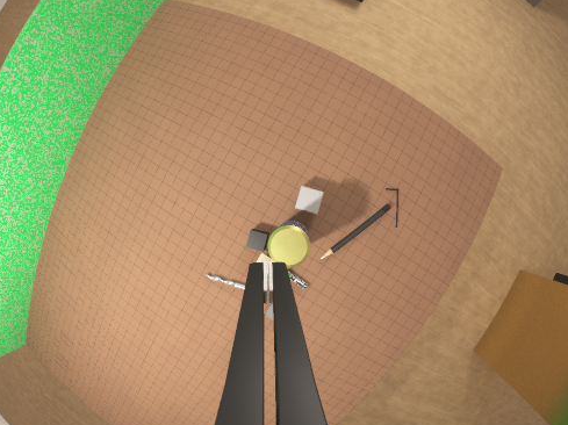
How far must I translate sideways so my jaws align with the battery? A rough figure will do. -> Right by 6 centimeters.
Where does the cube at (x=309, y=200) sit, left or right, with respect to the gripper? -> Right.
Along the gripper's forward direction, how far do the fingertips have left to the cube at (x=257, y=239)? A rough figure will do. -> 24 centimeters.
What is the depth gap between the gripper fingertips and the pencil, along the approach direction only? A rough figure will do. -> 24 centimeters.
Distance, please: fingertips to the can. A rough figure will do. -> 20 centimeters.
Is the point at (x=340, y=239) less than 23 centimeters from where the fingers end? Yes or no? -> No.
